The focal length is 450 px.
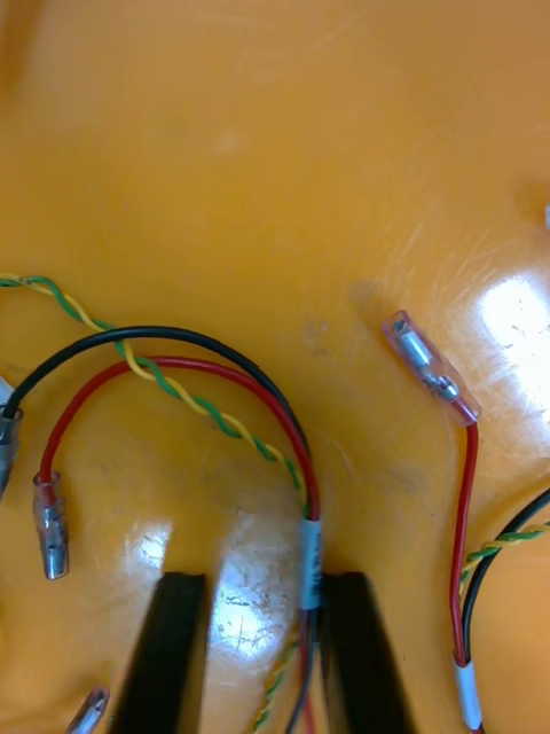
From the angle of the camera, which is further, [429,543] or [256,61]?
[429,543]

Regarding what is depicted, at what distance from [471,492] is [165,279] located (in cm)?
7.1

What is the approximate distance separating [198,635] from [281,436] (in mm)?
42

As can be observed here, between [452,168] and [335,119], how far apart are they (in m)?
0.019

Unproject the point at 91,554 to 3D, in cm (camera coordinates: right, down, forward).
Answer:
(-3.7, 4.0, 9.7)

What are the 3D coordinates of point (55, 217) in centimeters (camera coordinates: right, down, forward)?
(-3.3, -2.4, 7.2)

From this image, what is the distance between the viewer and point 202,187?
0.229ft

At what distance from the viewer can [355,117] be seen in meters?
0.066

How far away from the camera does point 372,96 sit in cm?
6.5

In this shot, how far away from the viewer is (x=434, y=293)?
0.075m

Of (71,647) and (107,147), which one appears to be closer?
(107,147)

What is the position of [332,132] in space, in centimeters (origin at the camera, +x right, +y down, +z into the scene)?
(1.0, -3.5, 6.7)

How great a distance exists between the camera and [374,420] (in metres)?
0.084

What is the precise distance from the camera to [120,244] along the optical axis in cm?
7.3

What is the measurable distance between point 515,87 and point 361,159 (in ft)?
0.077

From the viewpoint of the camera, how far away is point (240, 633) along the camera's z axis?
4.12 inches

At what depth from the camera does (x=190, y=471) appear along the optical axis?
89 mm

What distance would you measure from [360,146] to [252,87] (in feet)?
0.058

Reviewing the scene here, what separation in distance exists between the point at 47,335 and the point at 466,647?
110 millimetres

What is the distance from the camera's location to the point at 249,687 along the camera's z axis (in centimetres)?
11.2
